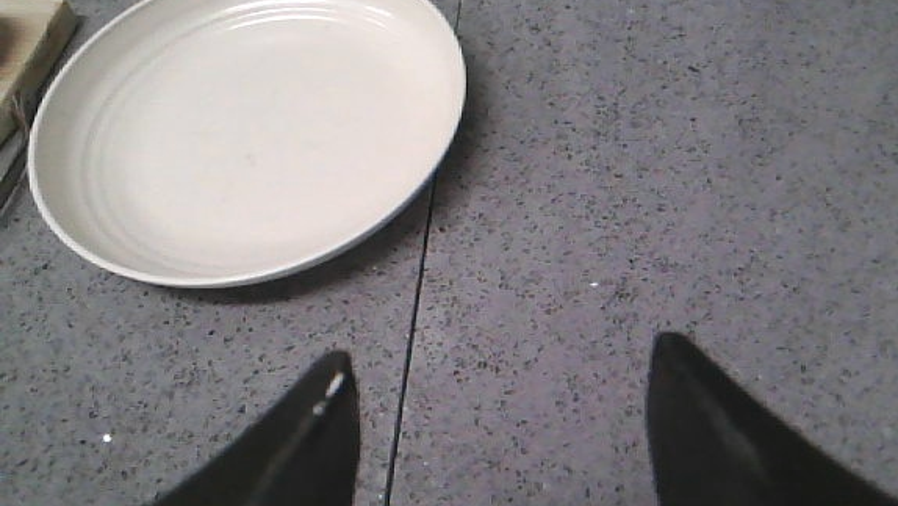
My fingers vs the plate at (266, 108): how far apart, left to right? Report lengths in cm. Left 11.5 cm
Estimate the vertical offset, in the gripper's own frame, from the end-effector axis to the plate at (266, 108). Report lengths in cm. Down 2.5 cm
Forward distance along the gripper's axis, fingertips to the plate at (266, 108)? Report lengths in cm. Roughly 27.4 cm
